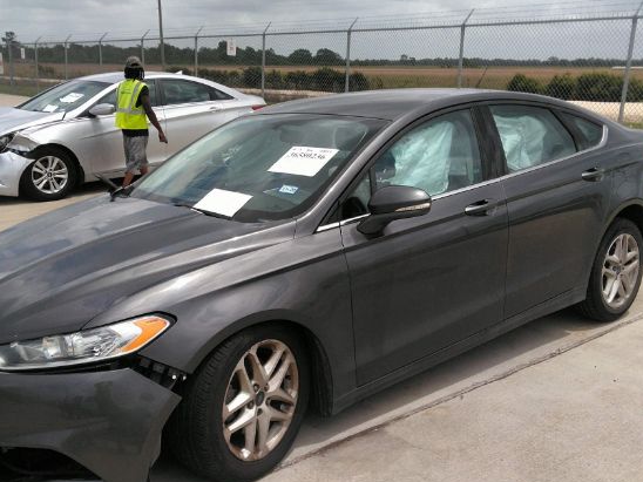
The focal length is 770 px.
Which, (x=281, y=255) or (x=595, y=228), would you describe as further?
(x=595, y=228)

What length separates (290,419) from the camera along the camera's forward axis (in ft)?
10.8

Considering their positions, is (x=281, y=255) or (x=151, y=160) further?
(x=151, y=160)

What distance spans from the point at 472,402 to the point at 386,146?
4.48 ft

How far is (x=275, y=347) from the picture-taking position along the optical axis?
125 inches

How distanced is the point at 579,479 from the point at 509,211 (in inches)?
56.8

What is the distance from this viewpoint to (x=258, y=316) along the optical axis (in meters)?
3.02

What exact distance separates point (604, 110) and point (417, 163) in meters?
12.7

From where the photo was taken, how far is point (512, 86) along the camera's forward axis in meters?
16.5

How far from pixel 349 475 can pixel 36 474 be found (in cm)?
126

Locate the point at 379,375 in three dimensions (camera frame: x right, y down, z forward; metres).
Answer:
(0.27, 0.63, 3.60)

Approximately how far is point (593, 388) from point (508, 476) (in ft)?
3.55

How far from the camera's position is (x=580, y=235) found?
15.0 ft

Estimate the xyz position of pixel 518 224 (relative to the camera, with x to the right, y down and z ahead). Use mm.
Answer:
(1044, -87, 4170)

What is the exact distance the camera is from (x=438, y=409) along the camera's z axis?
12.7 feet

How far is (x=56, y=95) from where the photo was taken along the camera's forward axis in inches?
389

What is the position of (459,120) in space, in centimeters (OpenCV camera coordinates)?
(73, -64, 414)

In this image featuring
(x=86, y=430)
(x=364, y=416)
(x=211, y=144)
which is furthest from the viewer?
(x=211, y=144)

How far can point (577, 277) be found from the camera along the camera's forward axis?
4.68m

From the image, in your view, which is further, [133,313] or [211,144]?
[211,144]

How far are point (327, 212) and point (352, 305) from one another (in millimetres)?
424

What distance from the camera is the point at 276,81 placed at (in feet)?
66.3

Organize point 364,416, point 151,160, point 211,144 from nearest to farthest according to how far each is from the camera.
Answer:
point 364,416, point 211,144, point 151,160
